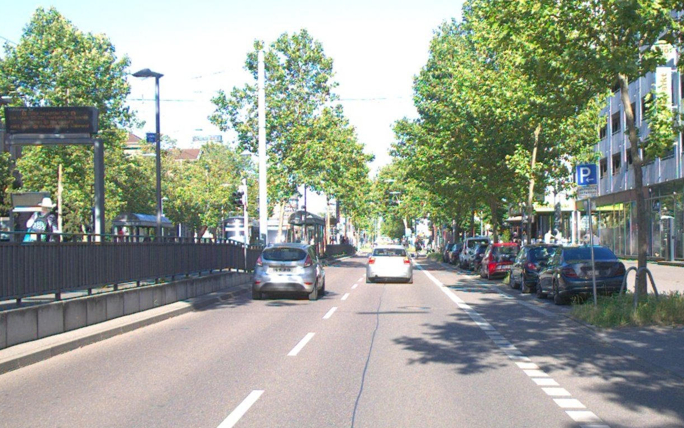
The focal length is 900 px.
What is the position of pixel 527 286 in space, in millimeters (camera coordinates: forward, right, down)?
(27530, 5746, 2125)

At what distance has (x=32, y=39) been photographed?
46.6 metres

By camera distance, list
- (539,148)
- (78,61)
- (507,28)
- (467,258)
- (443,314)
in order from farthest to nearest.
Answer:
(467,258)
(78,61)
(539,148)
(443,314)
(507,28)

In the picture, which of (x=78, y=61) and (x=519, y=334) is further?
(x=78, y=61)

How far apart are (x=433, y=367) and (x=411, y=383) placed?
120 cm

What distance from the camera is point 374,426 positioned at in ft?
23.7

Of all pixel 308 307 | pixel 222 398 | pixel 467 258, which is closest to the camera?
pixel 222 398

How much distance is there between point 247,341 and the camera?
44.2ft

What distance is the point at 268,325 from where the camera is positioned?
16.1m

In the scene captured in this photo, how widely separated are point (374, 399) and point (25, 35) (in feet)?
145

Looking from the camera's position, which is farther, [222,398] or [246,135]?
[246,135]

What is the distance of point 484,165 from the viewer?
43.2m

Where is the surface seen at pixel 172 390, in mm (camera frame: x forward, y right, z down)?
(8958, -1659, 1645)

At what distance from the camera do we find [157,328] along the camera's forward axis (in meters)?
15.2

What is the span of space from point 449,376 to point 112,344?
16.9 feet

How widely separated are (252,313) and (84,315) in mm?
4712

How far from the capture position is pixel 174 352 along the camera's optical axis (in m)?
11.9

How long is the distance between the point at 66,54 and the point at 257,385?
137 feet

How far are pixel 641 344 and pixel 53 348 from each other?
837 centimetres

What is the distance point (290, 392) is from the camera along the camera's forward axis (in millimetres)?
8941

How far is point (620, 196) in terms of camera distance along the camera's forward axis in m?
53.7

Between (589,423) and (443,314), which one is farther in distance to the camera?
(443,314)

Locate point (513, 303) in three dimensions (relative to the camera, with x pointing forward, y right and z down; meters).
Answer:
(22.76, 4.40, 2.17)
